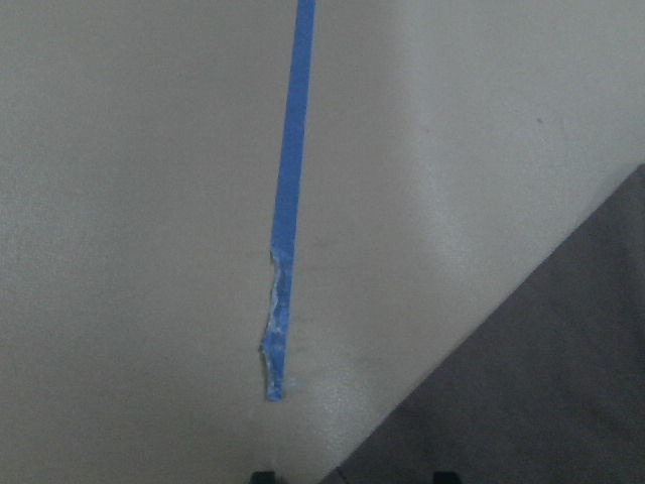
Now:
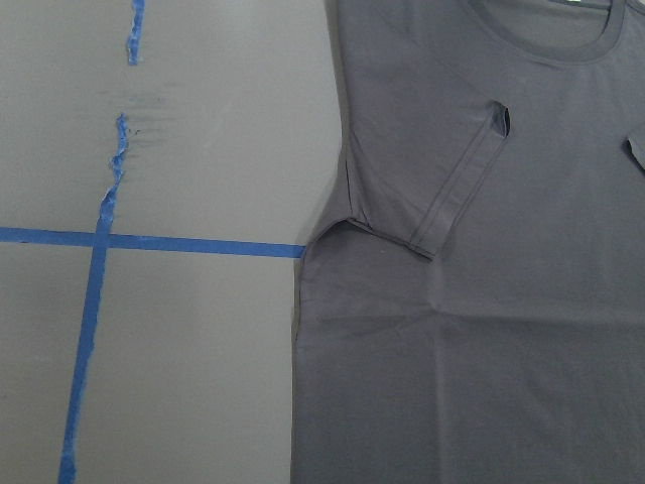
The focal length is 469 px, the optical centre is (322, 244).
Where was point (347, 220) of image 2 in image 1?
out of view
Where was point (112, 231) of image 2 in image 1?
out of view
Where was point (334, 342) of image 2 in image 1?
out of view
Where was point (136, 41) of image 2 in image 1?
[281, 338]
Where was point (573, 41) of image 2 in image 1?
out of view
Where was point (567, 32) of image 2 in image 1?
out of view
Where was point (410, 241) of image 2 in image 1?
out of view
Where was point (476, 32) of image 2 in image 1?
out of view
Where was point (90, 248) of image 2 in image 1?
out of view
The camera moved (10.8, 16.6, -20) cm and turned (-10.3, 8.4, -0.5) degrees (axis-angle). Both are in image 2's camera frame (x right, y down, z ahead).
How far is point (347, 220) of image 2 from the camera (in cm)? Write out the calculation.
Same point in image 1: out of view, so can't triangulate
Depth ≈ 36.4 cm
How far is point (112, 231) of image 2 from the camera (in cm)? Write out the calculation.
Same point in image 1: out of view, so can't triangulate
Depth ≈ 32.8 cm
